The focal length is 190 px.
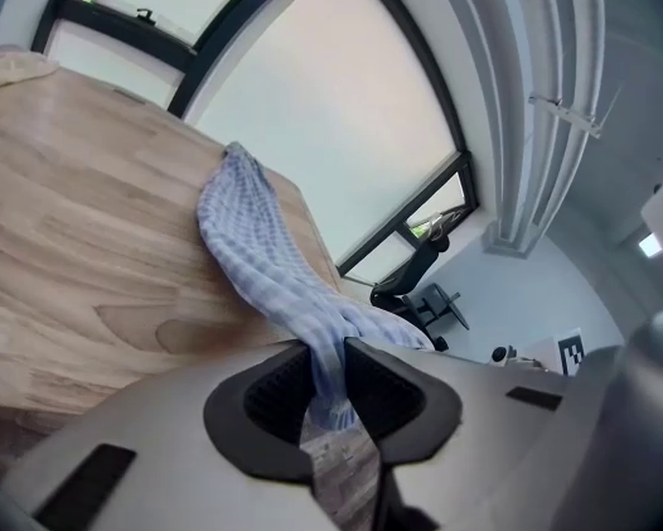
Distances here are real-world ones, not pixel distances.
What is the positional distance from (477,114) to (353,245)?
1456 millimetres

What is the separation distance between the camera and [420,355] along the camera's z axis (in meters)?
0.082

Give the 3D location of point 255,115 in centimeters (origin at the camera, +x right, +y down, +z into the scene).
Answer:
(-38.3, -74.3, 74.5)

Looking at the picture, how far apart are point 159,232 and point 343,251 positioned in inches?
67.13

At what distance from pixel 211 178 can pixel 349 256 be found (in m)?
1.568

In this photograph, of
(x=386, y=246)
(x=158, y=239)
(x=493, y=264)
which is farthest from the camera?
(x=493, y=264)

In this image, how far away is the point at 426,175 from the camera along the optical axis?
1462 millimetres

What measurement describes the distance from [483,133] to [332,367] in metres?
1.624

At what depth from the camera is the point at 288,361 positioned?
8.7cm

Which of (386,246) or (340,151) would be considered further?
(386,246)

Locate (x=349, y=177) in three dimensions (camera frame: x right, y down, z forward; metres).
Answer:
(0.129, -0.612, 1.234)

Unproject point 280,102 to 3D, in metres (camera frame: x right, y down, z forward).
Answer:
(-0.256, -0.807, 0.738)

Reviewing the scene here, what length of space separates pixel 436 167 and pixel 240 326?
1837 millimetres

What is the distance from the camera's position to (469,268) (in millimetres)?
2669

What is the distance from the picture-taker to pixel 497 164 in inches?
43.59

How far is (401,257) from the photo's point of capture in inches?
93.70

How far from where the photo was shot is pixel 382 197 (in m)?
1.486

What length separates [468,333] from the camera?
2.485m

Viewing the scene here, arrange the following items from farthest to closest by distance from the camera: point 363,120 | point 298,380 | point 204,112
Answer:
point 363,120, point 204,112, point 298,380

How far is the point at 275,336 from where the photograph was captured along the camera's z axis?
0.821 ft

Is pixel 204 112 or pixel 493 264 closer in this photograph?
pixel 204 112

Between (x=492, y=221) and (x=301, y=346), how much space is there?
2.661 meters

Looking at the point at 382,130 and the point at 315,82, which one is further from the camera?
the point at 382,130
